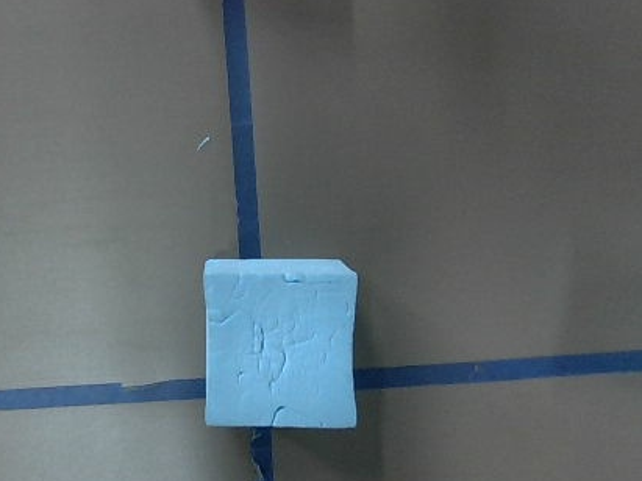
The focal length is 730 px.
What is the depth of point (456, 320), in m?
0.364
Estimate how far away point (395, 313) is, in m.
0.365
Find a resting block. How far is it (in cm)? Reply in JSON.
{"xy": [280, 316], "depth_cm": 30.7}
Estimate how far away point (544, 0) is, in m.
0.341
